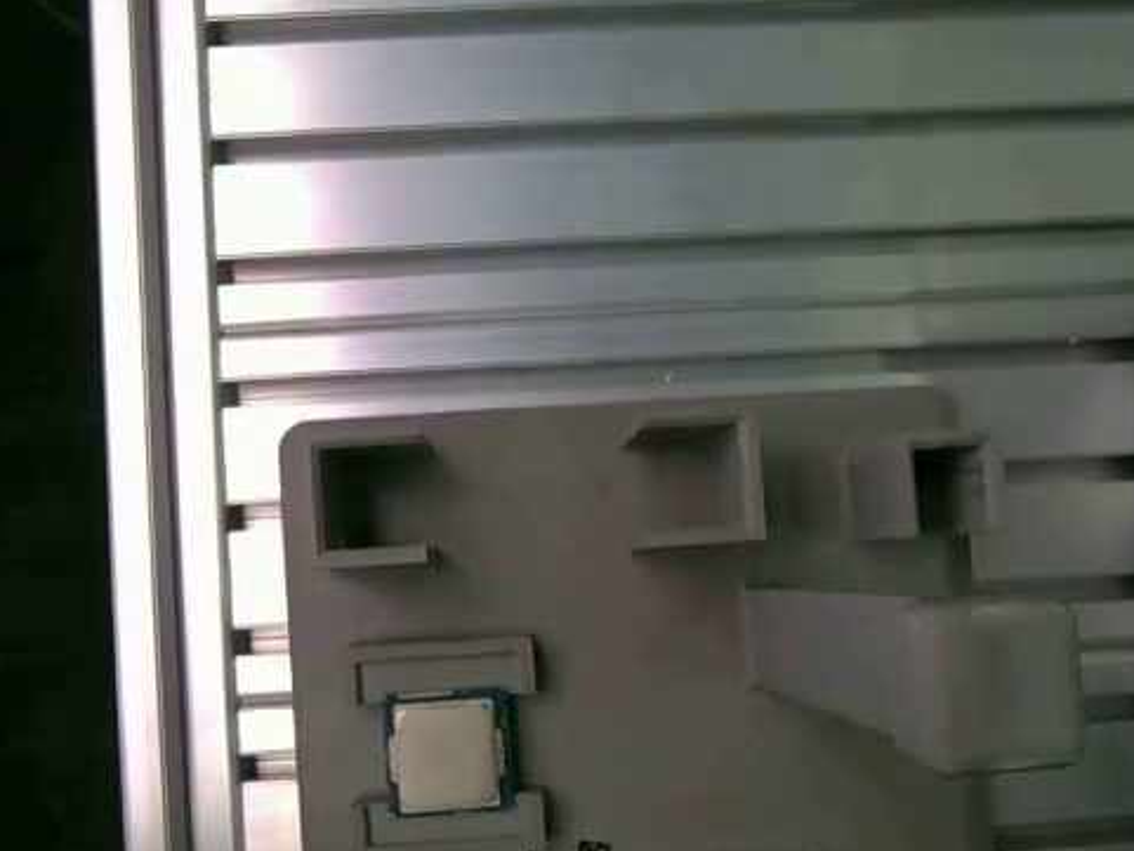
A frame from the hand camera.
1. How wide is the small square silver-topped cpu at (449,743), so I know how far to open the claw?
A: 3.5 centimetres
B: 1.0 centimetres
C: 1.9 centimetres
A
